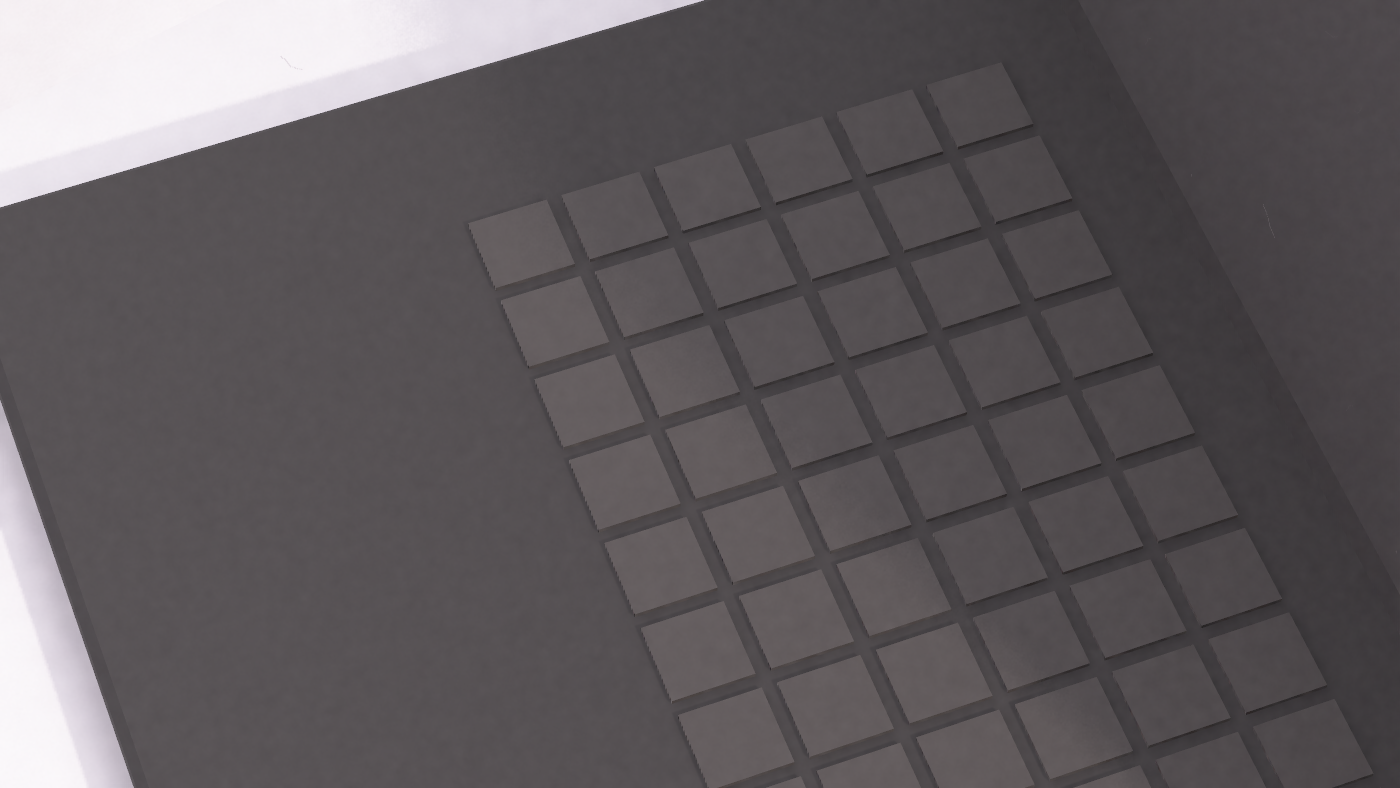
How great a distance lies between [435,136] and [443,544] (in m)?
0.09

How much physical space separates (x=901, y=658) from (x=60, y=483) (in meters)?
0.16

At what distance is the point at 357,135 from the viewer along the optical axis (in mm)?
816

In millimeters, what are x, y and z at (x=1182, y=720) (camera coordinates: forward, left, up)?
(747, -86, -58)

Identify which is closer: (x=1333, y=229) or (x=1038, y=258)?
(x=1333, y=229)

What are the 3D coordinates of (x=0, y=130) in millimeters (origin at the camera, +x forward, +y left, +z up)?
(831, 138, 52)

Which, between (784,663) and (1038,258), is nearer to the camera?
(784,663)

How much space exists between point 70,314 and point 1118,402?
198mm

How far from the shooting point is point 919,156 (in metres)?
0.81

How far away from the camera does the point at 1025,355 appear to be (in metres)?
0.79

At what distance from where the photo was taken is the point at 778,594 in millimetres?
760

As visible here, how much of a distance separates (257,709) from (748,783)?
0.09 meters

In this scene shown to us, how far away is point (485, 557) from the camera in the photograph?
0.77 metres

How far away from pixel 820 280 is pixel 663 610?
0.257ft

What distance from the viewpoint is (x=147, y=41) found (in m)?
0.84

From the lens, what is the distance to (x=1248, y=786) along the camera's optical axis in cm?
74.0

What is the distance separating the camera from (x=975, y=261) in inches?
31.50

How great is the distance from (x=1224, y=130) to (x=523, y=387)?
0.455 ft

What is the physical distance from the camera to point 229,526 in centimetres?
76.8

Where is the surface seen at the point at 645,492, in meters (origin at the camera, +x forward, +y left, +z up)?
(0.772, 0.010, -0.018)
